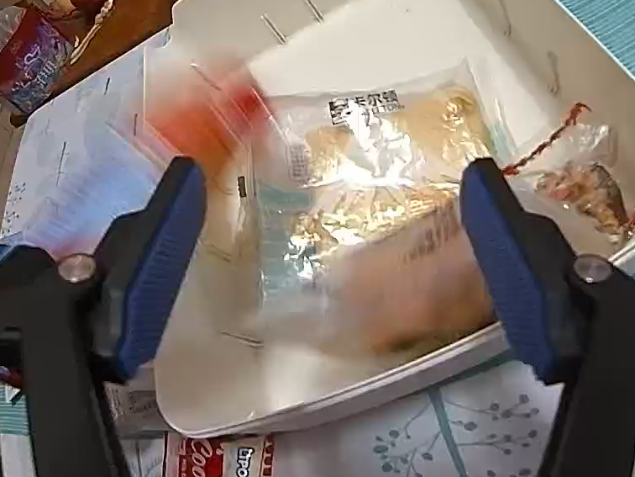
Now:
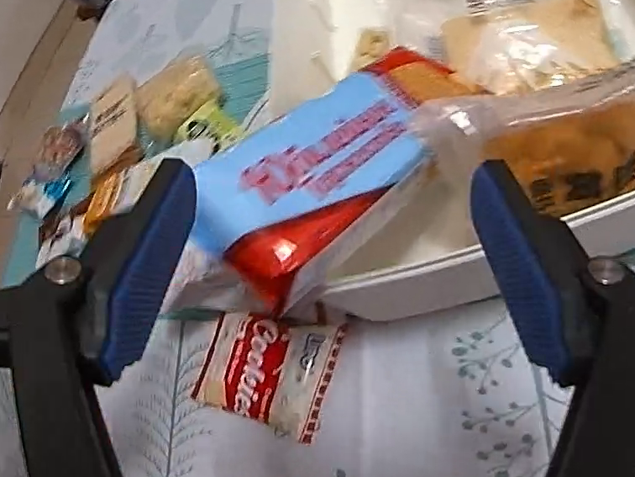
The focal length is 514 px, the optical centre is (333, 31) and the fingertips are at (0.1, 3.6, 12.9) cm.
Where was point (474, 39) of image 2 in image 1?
[337, 156]
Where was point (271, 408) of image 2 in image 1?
out of view
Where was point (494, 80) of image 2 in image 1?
[359, 206]
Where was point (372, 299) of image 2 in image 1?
[292, 413]
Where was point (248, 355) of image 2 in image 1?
[192, 470]
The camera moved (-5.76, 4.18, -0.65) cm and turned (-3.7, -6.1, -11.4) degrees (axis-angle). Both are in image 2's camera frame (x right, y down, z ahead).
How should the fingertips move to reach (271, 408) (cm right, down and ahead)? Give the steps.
Match in image 1: out of view, so can't triangulate
Depth by eye: about 21.1 cm
Right of the camera: about -3.2 cm
Down from the camera: about 19.3 cm
Offset = (right, down, depth) - fingertips = (-3.2, 19.3, 21.1) - (0.1, 3.6, 12.9) = (-3.3, 15.7, 8.2) cm
Is that point where the fingertips would close? no
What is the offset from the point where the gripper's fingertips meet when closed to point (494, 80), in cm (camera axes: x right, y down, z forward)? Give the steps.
Match in image 1: (359, 206)
Lens distortion: small
Corrected for the turn = (359, 206) rotated by (3.7, 6.1, 11.4) degrees = (381, 178)
Shift in x = 381 - 494 = -113 px
Pixels from centre = 381 - 333 = 48 px
Depth = (focal length * move right - pixels from centre * move ahead) / shift = (514 * (-5.76) - 48 * (-0.65)) / (-113) = (-2960.64 - (-31.2)) / (-113) = -2929.44 / (-113) = 25.9 cm
Right of the camera: about 8.4 cm
Down from the camera: about 2.5 cm
Offset = (right, down, depth) - fingertips = (8.4, 2.5, 25.9) - (0.1, 3.6, 12.9) = (8.3, -1.1, 13.0) cm
Is that point where the fingertips would close? no
